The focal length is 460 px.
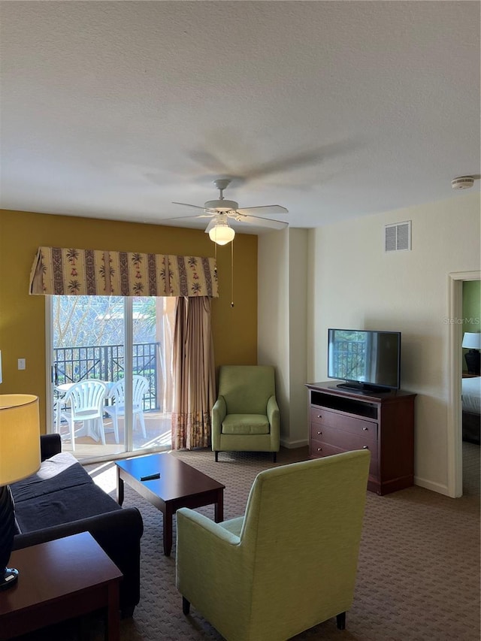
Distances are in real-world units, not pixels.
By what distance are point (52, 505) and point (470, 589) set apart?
257 cm

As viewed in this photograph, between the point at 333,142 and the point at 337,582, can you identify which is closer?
the point at 337,582

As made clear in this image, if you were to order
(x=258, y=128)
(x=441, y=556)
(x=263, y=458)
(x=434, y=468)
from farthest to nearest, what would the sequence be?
(x=263, y=458) > (x=434, y=468) > (x=441, y=556) > (x=258, y=128)

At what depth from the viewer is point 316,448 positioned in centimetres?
477

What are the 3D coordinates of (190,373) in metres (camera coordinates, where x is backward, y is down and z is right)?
(-5.30, 0.60, -0.57)

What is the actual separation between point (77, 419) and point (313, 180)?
3.37 meters

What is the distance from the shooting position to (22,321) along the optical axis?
4.43m

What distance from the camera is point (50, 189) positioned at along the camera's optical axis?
3.60 m

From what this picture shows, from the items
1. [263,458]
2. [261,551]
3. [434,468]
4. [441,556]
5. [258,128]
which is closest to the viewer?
[261,551]

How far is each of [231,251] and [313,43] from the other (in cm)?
401

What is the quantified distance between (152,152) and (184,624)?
263 centimetres

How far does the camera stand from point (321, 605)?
2178mm

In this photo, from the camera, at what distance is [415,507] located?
12.5 feet

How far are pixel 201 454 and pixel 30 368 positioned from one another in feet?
6.68

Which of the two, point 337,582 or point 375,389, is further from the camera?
point 375,389

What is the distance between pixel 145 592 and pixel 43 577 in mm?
1081

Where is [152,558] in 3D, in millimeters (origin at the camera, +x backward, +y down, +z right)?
(-3051, 1574, -583)

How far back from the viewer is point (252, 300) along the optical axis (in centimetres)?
589

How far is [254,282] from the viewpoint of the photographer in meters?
5.89

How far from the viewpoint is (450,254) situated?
3934 millimetres

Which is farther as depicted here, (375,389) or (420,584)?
(375,389)

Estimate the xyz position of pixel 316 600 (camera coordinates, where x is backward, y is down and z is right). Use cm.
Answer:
(-214, 130, 35)

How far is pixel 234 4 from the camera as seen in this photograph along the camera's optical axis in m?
1.46
